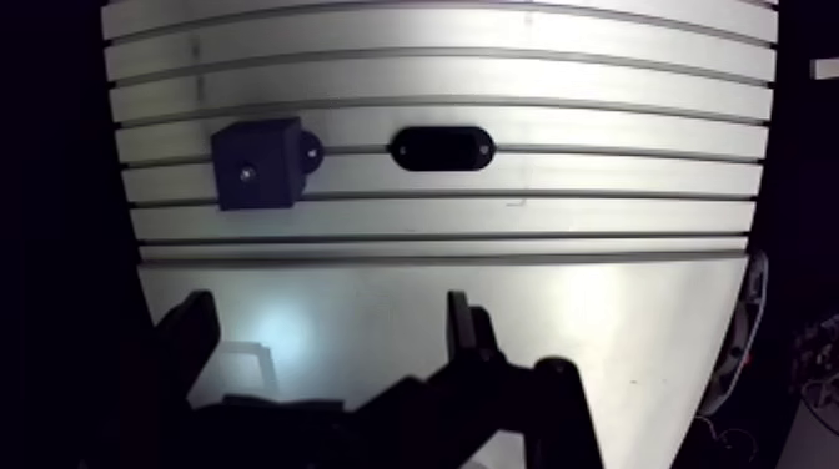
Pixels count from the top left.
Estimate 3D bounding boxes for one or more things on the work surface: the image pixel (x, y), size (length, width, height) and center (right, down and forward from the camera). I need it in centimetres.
- dark purple block: [257, 164]; [9.4, 8.1, 7.3]; [-14.7, -7.5, 45.3] cm
- black oval plate: [413, 149]; [10.3, 3.9, 1.8]; [2.3, -8.7, 47.9] cm

